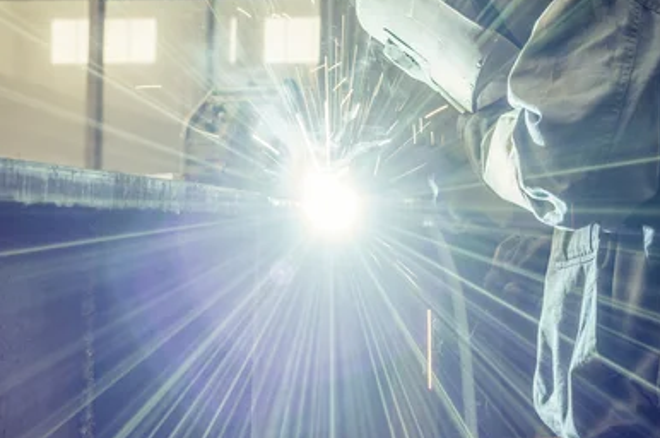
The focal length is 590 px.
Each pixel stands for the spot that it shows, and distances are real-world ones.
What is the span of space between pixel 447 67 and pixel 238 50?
12.9ft

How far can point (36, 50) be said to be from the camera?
5255 mm

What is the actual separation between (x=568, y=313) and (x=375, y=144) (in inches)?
31.0

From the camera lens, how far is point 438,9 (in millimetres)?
1298

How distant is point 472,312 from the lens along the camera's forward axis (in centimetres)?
292

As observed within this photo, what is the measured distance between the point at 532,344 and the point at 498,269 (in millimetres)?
406

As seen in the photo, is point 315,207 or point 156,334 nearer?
point 156,334

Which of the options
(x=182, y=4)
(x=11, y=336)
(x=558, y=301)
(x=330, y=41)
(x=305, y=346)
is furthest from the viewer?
(x=182, y=4)

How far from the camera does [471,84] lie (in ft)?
4.28

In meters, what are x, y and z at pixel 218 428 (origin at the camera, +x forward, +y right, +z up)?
(1.54, -0.30, -0.56)

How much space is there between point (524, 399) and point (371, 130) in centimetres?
206

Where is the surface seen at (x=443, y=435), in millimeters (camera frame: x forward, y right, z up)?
(2861, 549, -1051)

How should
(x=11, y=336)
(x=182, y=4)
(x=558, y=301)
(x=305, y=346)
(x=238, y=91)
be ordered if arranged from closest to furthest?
(x=11, y=336), (x=558, y=301), (x=305, y=346), (x=238, y=91), (x=182, y=4)

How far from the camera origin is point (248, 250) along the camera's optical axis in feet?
5.89

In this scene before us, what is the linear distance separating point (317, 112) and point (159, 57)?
271 cm

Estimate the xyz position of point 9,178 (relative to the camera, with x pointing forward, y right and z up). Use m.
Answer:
(0.62, -0.34, 0.04)

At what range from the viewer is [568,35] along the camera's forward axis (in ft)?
3.11

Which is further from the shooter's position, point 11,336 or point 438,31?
point 438,31

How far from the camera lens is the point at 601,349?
3.27 ft

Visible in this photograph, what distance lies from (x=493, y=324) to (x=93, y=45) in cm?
372

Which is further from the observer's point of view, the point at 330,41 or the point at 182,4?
the point at 182,4

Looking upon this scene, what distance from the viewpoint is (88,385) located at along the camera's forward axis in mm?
994

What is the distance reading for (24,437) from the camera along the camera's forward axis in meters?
0.82
